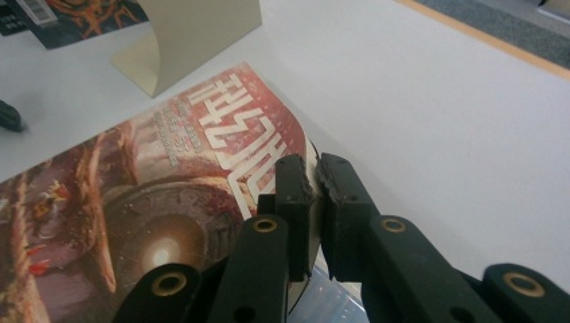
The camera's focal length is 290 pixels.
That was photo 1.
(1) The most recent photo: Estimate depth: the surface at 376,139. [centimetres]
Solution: 21.9 centimetres.
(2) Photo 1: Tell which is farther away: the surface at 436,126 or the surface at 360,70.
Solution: The surface at 360,70.
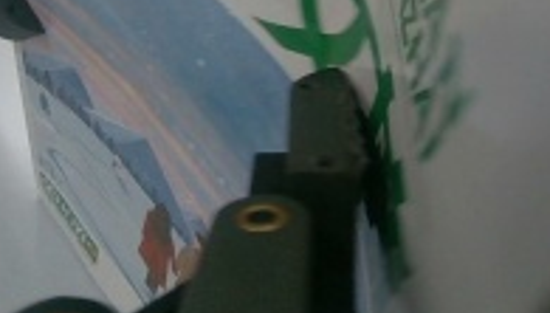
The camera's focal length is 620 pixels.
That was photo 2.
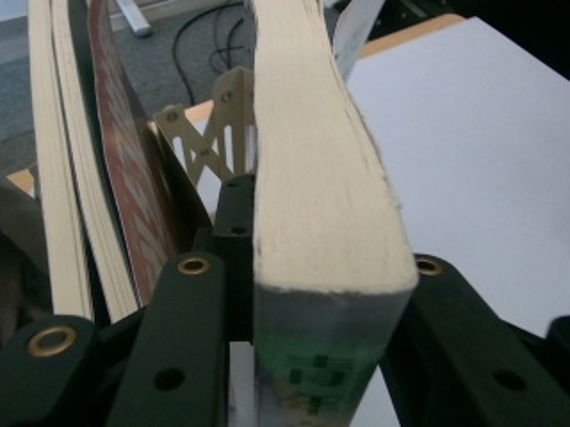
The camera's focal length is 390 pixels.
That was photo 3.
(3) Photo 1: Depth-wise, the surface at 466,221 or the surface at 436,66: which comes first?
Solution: The surface at 466,221.
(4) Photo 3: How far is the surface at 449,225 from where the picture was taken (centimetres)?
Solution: 43.2 centimetres.
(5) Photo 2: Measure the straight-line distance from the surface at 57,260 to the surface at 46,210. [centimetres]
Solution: 2.6 centimetres.
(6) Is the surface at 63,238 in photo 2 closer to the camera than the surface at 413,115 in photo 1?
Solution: No.
